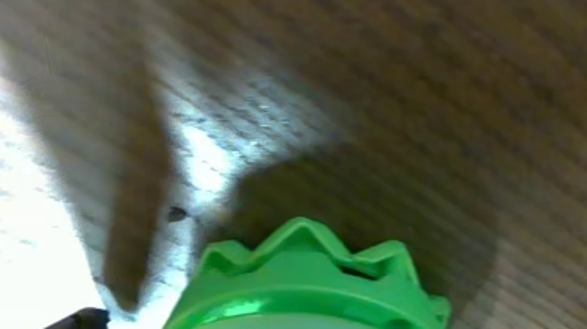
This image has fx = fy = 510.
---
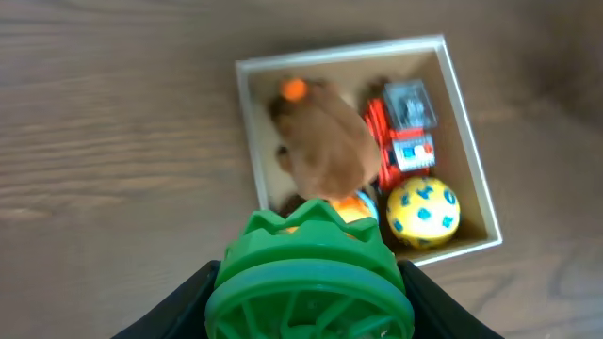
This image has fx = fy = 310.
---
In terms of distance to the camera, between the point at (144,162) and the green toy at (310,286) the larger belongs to the point at (144,162).
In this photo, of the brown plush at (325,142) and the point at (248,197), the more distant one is the point at (248,197).
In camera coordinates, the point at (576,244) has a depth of 371 millimeters.
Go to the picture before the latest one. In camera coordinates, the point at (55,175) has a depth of 84 millimeters.
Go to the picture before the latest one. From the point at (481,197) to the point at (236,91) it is 40 millimeters.
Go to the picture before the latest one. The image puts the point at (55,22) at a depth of 69 millimeters.
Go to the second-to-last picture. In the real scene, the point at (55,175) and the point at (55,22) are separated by 26 millimeters, point to point.
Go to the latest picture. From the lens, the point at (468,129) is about 263 millimeters away.
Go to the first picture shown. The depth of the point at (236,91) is 71 millimeters.
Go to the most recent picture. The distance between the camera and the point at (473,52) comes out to 394 millimeters.
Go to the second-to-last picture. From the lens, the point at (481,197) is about 76 millimeters away.
